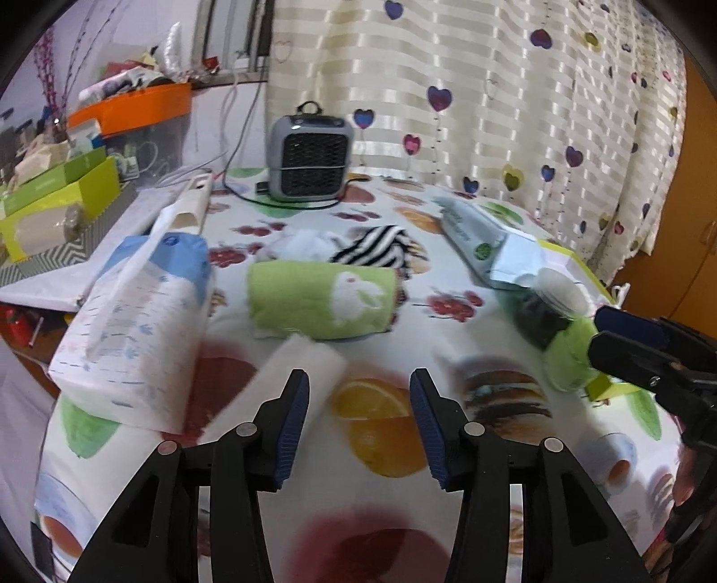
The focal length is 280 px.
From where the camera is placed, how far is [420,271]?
301 millimetres

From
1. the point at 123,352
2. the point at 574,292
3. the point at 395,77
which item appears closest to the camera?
the point at 123,352

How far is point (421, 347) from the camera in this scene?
0.221m

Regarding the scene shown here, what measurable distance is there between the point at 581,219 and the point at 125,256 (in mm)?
1063

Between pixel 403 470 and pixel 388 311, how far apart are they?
0.110 m

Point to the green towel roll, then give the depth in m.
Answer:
(323, 296), 0.191 m

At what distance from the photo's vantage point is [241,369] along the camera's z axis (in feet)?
0.593

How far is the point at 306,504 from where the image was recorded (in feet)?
0.405

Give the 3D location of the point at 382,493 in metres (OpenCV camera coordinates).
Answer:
(0.014, 0.111, 0.134)

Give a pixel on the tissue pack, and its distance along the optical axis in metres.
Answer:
[135,323], 0.112 metres

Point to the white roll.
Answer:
[287, 372]

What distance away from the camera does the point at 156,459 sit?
0.056m

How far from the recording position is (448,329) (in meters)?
0.242

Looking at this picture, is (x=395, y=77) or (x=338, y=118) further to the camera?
(x=395, y=77)

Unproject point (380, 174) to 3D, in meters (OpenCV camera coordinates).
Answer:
(0.051, -0.290, 0.568)

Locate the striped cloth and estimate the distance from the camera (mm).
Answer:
(372, 247), 205 mm

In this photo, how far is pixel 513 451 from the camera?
0.067m

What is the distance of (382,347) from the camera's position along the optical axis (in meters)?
0.216

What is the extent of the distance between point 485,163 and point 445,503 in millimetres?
706

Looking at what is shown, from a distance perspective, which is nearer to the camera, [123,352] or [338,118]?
[123,352]

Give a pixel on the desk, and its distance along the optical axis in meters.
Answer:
(448,341), 0.231 meters

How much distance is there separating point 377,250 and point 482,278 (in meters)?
0.163
